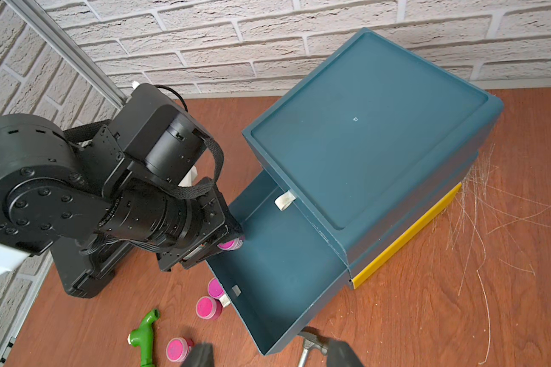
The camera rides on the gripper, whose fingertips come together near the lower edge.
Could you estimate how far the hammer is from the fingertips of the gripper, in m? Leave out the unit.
0.363
